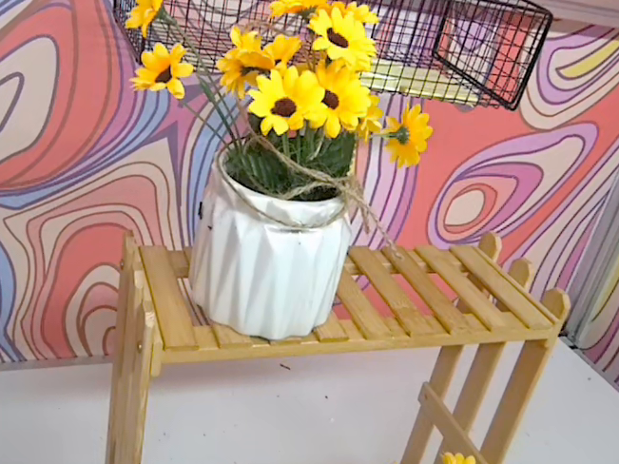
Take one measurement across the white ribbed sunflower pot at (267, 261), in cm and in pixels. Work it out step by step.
Physical span: about 8.4 cm
Edges: (196, 233), (339, 274)
Span in the image = sqrt((339 - 196)^2 + (274 - 233)^2) = 149 px
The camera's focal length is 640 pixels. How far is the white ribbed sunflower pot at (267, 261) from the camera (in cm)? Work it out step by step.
Distance = focal length * physical span / span in the image = 640 * 8.4 / 149 = 36.1 cm
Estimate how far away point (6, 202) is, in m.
0.672
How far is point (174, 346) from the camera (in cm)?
34.9
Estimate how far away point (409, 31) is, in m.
0.733
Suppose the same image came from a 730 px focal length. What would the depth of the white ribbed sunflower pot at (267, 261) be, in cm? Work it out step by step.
Distance = focal length * physical span / span in the image = 730 * 8.4 / 149 = 41.2 cm
